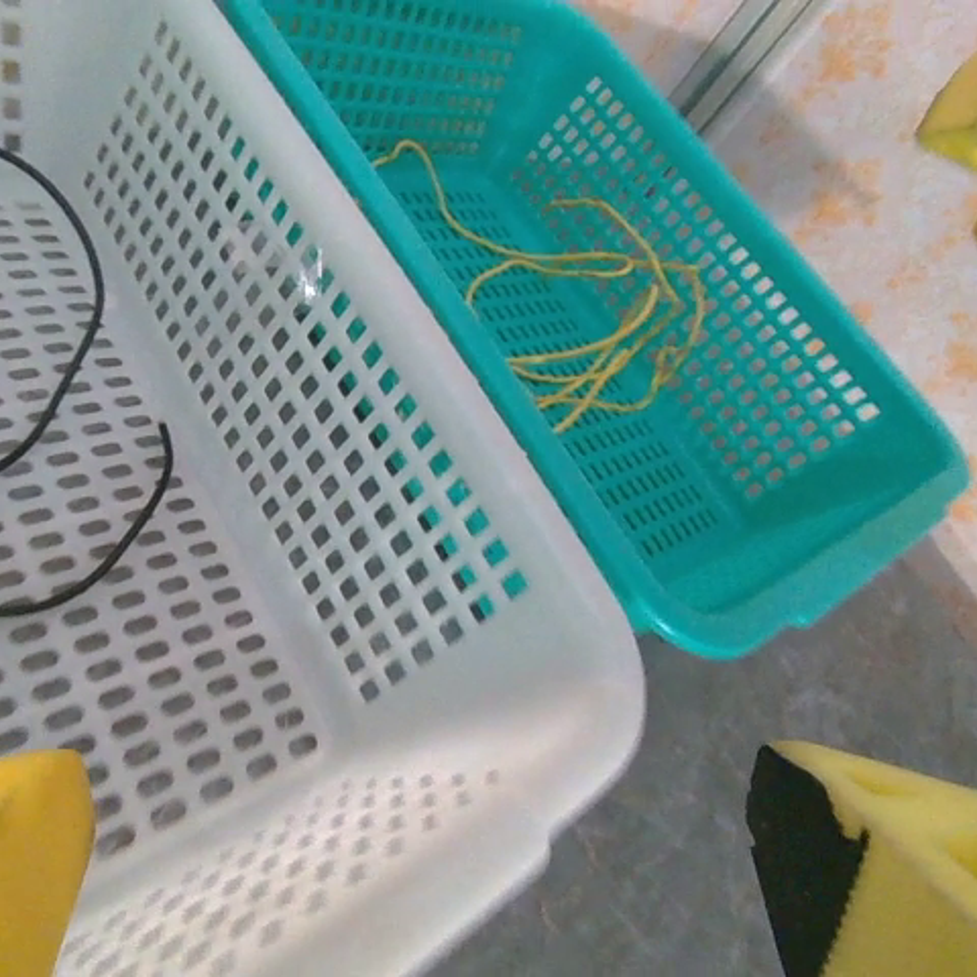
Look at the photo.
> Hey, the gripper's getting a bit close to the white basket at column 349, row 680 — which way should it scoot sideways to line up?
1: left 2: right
1: left
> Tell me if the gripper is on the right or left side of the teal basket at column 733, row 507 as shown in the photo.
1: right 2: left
2: left
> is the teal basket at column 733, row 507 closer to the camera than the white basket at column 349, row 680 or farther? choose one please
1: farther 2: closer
1: farther
